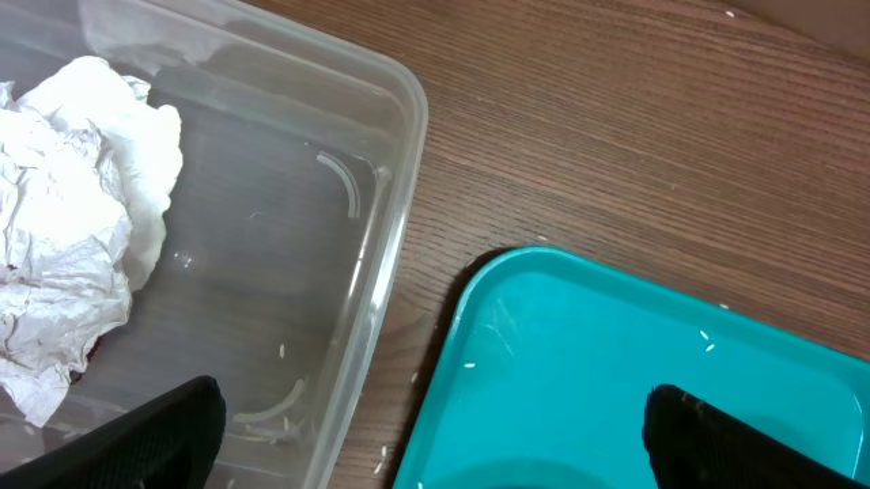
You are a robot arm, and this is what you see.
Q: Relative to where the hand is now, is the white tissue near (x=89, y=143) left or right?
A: left
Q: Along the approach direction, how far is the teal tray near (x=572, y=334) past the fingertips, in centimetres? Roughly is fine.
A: about 14 centimetres
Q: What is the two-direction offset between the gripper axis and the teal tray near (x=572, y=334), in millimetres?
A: right: 81 millimetres, down: 90 millimetres
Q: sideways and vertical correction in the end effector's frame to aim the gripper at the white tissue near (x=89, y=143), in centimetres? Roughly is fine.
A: left: 15 centimetres, up: 3 centimetres
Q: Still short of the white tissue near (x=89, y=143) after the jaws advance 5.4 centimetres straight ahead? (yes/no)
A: yes
